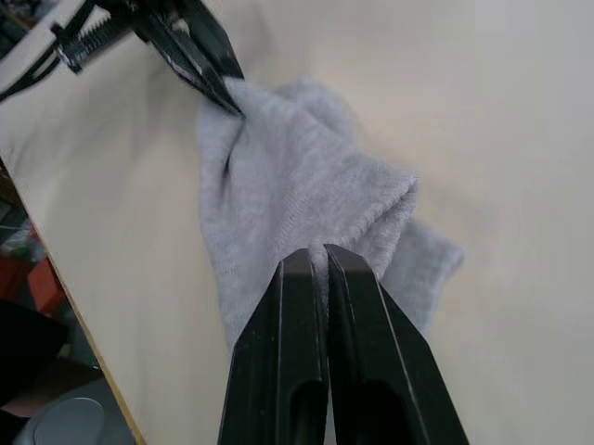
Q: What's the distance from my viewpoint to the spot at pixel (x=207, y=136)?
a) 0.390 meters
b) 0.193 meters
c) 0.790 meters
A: b
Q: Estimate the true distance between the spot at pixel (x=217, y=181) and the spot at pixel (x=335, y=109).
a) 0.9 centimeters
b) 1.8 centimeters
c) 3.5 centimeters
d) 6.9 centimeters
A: d
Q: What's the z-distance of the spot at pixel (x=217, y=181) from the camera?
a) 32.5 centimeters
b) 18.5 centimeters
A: b
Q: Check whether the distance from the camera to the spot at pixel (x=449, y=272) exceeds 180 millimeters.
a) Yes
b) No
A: b
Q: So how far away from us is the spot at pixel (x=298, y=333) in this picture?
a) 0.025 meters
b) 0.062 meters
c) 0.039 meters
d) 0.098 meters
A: b
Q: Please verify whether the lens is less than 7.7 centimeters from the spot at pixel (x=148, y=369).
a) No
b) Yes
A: a
